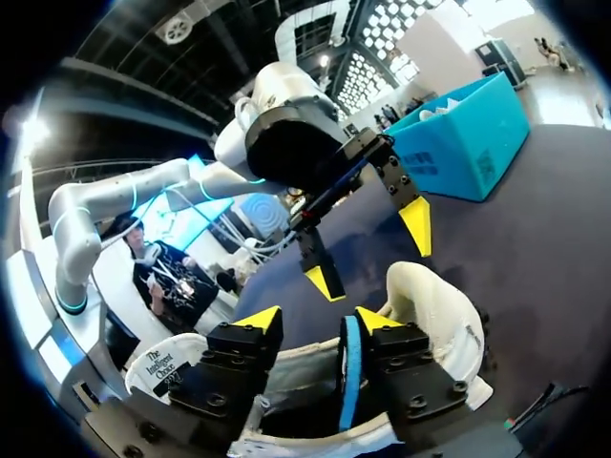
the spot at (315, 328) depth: 0.282 m.
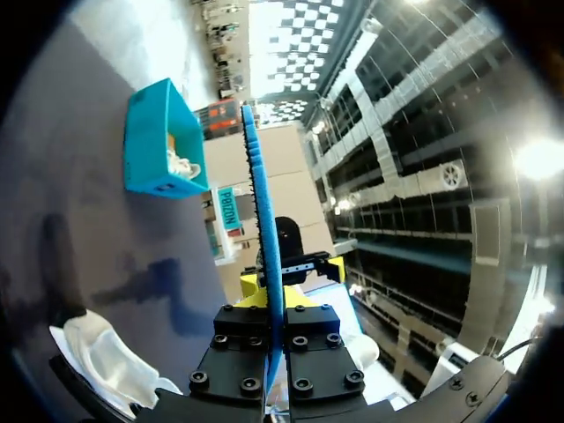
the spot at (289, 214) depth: 2.391 m.
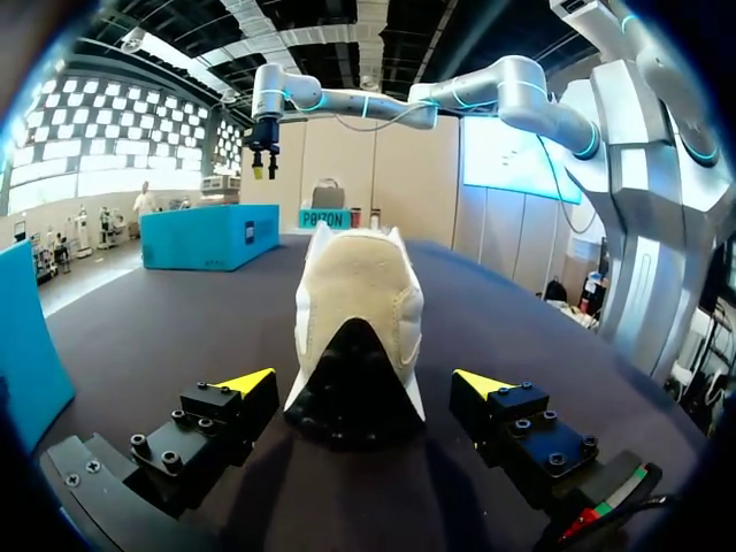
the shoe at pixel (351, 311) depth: 0.109 m.
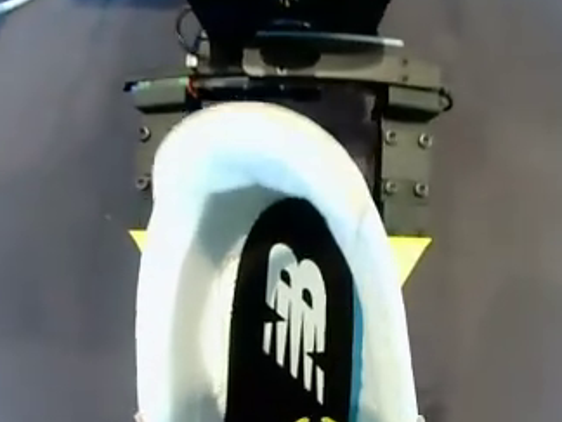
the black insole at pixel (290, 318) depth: 0.127 m.
